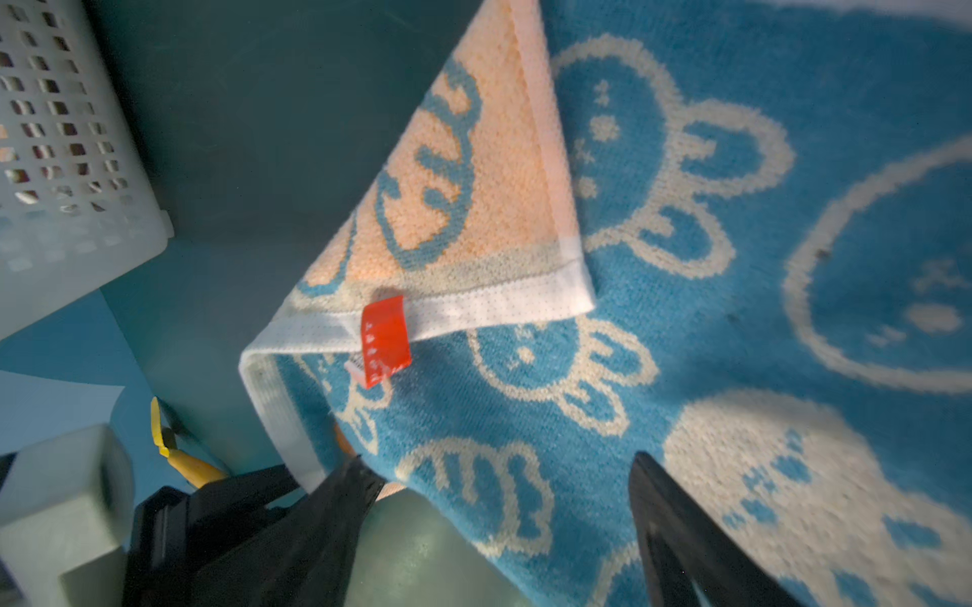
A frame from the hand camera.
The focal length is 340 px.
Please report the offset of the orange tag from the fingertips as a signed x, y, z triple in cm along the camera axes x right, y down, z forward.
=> -3.2, -3.0, 1.7
